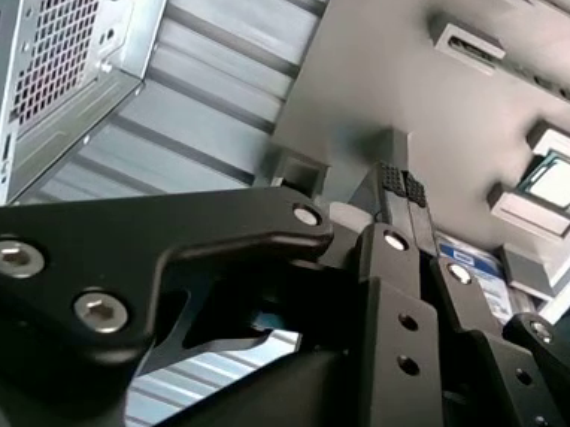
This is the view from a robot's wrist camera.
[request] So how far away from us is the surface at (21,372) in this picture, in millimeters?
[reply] 72 millimeters
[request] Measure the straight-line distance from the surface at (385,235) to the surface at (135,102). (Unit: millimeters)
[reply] 293 millimeters
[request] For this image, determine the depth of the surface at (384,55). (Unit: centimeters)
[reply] 34.2 centimeters
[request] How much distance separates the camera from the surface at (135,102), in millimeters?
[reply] 387 millimeters
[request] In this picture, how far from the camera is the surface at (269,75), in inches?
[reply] 14.3 inches
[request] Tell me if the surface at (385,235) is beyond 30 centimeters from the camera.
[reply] no
